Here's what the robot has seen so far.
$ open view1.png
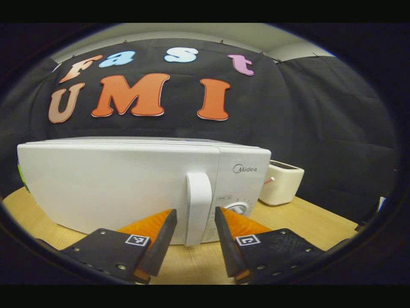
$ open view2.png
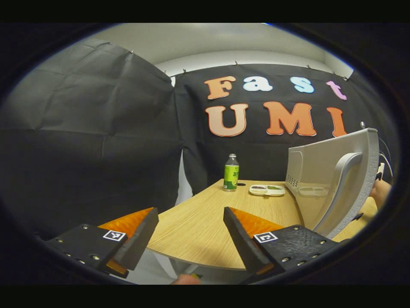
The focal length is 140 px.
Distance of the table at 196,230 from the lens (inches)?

Roughly 11.7 in

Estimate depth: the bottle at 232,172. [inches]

Roughly 24.4 in

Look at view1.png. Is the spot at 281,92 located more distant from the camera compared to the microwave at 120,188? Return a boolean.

True

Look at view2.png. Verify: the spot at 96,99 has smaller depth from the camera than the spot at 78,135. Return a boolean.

False

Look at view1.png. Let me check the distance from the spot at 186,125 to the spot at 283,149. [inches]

Roughly 18.6 in

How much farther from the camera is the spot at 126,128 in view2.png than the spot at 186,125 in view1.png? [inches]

6.0 in

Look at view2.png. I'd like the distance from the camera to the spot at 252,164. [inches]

Roughly 36.8 in

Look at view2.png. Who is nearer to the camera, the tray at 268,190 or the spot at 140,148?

The tray at 268,190

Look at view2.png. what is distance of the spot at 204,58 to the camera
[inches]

Roughly 48.4 in

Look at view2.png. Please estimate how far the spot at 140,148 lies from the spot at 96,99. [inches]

Roughly 17.5 in

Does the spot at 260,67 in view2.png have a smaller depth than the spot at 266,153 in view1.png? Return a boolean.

False

